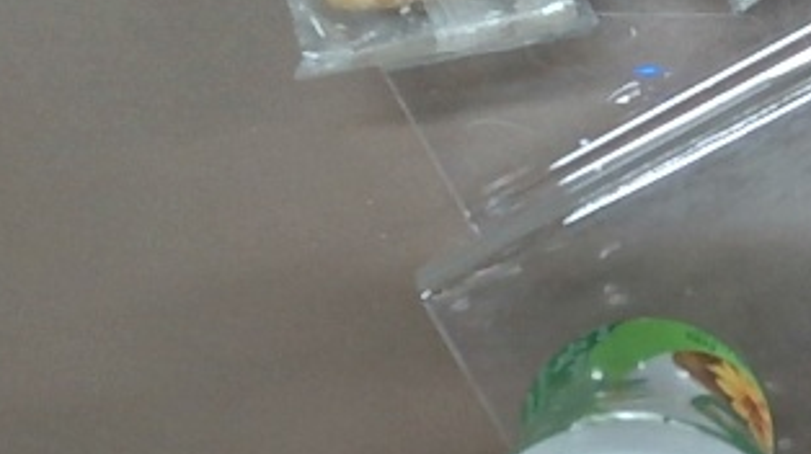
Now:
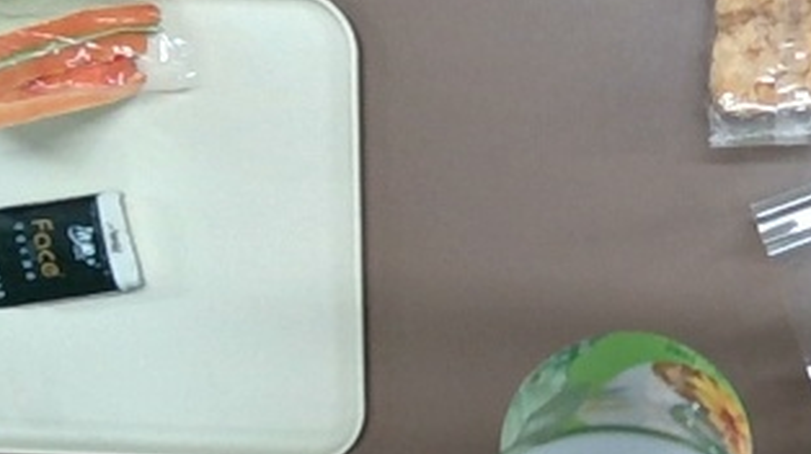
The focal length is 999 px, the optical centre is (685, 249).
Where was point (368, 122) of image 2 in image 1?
out of view
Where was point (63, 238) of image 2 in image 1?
out of view
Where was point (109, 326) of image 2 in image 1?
out of view
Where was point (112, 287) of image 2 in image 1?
out of view
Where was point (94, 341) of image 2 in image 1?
out of view
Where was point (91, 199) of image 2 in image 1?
out of view
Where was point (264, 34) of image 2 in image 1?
out of view
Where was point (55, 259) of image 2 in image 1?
out of view
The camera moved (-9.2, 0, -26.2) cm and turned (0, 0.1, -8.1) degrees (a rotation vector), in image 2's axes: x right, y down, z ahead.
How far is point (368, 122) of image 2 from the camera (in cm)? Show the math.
Match in image 1: out of view, so can't triangulate
Depth ~ 54.7 cm
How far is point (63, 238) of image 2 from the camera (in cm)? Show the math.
Match in image 1: out of view, so can't triangulate
Depth ~ 52.8 cm
